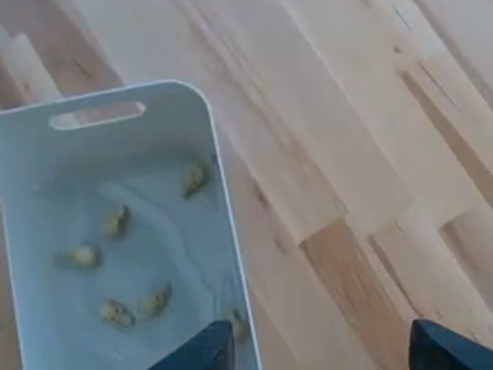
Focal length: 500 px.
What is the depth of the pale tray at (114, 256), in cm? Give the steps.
Physical span ~ 14.4 cm
Edges: (9, 274), (237, 246)
Apparent span = sqrt((237 - 9)**2 + (274 - 246)**2) = 230 px
Depth = focal length * physical span / apparent span = 500 * 14.4 / 230 = 31.3 cm
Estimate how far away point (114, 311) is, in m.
0.337
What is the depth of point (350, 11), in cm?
37.7
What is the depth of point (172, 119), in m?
0.315
